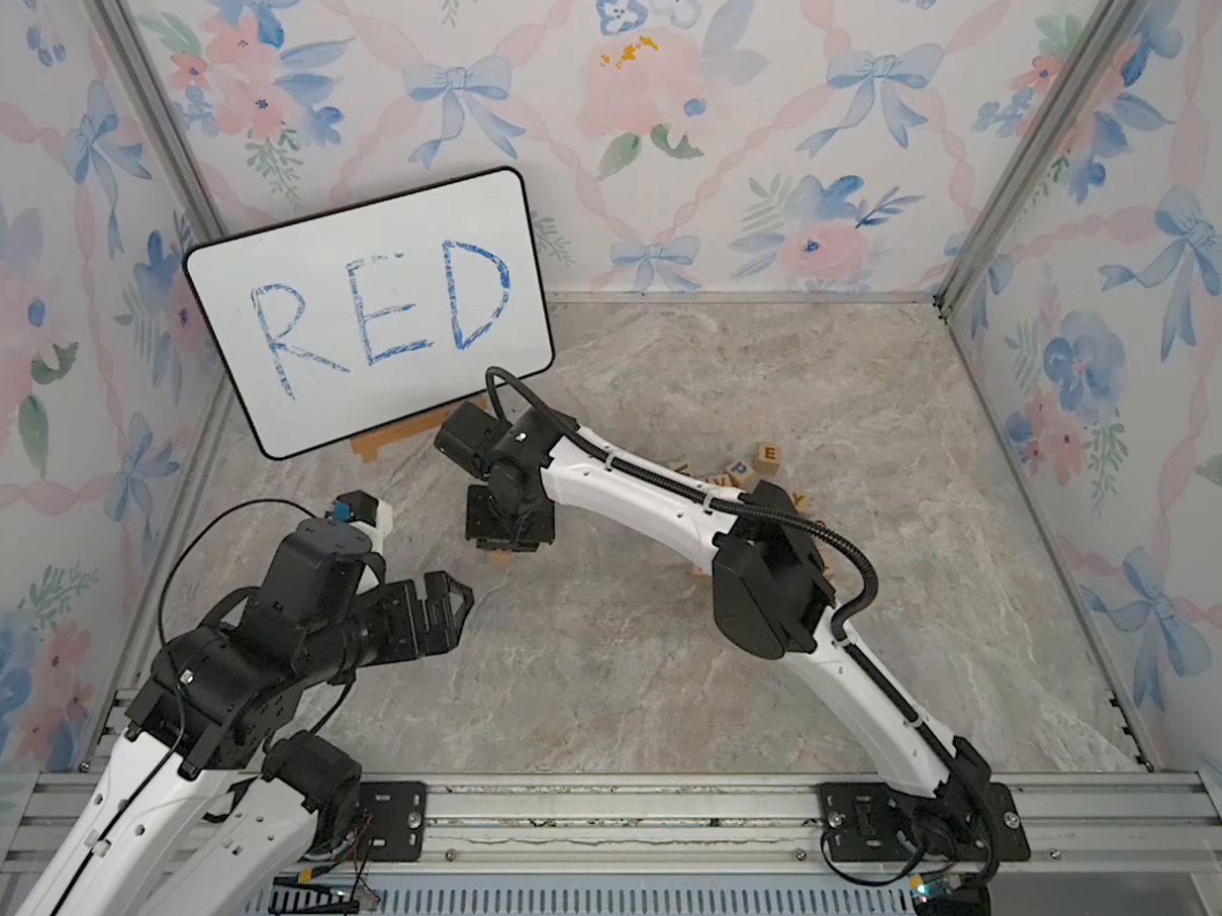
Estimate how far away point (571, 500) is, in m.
0.681
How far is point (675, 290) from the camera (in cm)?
127.3
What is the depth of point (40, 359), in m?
0.775
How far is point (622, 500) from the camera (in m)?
0.637
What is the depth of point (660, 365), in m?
1.152
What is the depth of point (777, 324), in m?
1.207
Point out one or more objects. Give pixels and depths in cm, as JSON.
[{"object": "whiteboard with RED written", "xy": [359, 318], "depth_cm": 94.2}]
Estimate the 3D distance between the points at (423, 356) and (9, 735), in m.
0.591
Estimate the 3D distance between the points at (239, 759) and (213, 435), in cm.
70.3
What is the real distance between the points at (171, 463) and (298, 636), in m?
0.672
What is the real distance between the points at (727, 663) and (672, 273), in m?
0.635
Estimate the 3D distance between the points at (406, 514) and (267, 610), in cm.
46.8
